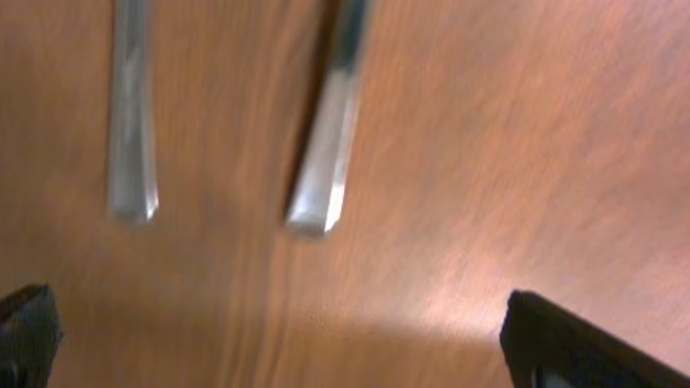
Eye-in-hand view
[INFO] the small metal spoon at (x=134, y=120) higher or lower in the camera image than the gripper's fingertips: higher
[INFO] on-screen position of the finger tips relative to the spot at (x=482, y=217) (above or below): below
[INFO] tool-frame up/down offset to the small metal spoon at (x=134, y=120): up by 2 mm
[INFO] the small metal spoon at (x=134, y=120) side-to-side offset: left by 56 mm
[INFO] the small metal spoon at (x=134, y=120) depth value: 183 mm
